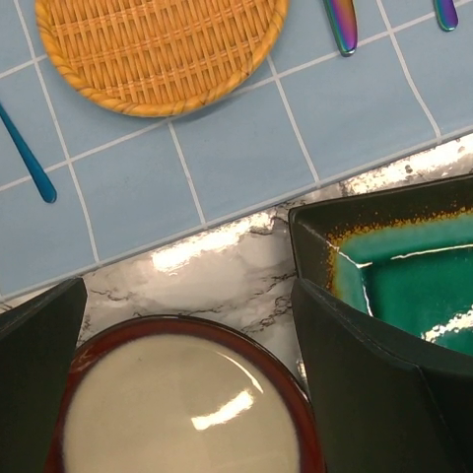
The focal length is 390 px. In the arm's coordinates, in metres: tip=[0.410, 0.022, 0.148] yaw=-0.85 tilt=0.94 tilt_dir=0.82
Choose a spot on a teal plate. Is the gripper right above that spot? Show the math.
Teal plate: pixel (419, 256)
Spot straight below the gripper: (220, 278)
Error right in the image ~ 0.131 m
Error up in the image ~ 0.014 m
Image right, in the arm's axes = (cos(yaw), sin(yaw)) = (cos(-0.85), sin(-0.85)) = (0.660, -0.751)
Image up, in the arm's axes = (-sin(yaw), cos(yaw)) = (0.751, 0.660)
Move = error right * image right + error up * image up = 0.131 * (0.660, -0.751) + 0.014 * (0.751, 0.660) = (0.097, -0.089) m
New position = tip + move = (0.410, 0.022) + (0.097, -0.089) = (0.507, -0.067) m
Distance to move = sqrt(0.097**2 + (-0.089)**2) = 0.132 m
Lined up (within 0.02 m)? 0.132 >= 0.02, so no
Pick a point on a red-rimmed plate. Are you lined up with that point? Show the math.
Red-rimmed plate: pixel (171, 393)
Spot straight below the gripper: (220, 278)
Error right in the image ~ -0.035 m
Error up in the image ~ -0.081 m
Image right, in the arm's axes = (cos(yaw), sin(yaw)) = (cos(-0.85), sin(-0.85)) = (0.660, -0.751)
Image up, in the arm's axes = (-sin(yaw), cos(yaw)) = (0.751, 0.660)
Move = error right * image right + error up * image up = -0.035 * (0.660, -0.751) + (-0.081) * (0.751, 0.660) = (-0.084, -0.027) m
New position = tip + move = (0.410, 0.022) + (-0.084, -0.027) = (0.326, -0.005) m
Distance to move = sqrt((-0.084)**2 + (-0.027)**2) = 0.088 m
Lined up (within 0.02 m)? 0.088 >= 0.02, so no
